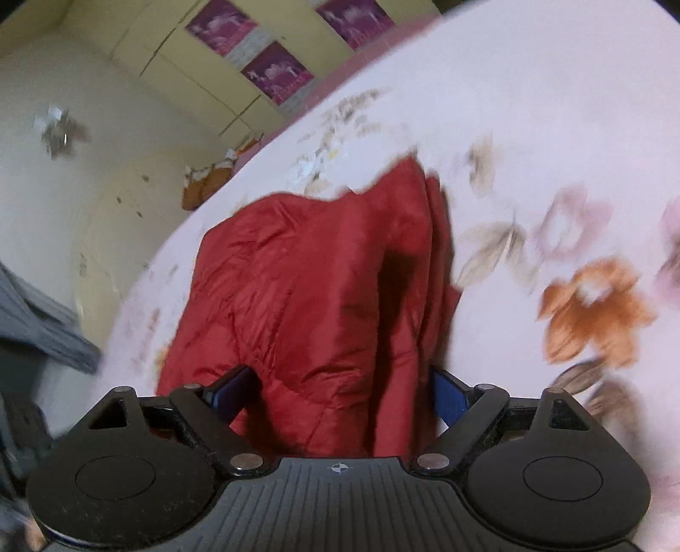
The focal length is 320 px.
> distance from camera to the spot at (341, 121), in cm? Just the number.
41.5
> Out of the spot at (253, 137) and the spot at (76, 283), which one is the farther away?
spot at (253, 137)
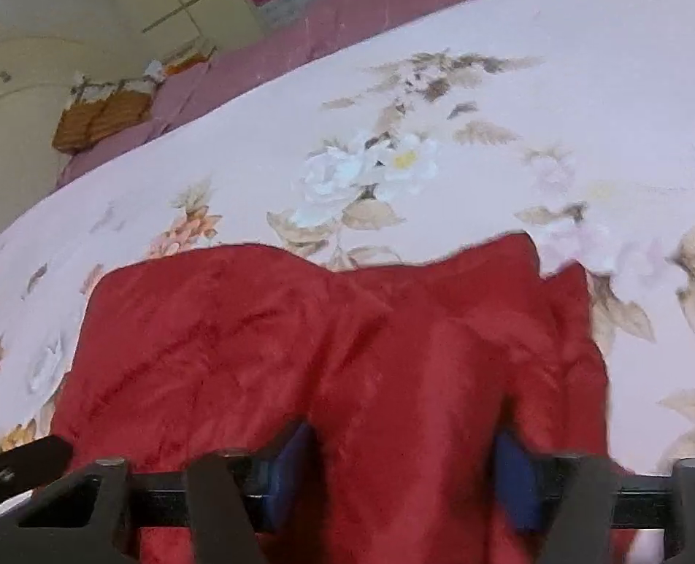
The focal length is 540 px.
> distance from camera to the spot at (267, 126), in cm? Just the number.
52.7
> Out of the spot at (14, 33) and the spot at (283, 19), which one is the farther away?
spot at (283, 19)
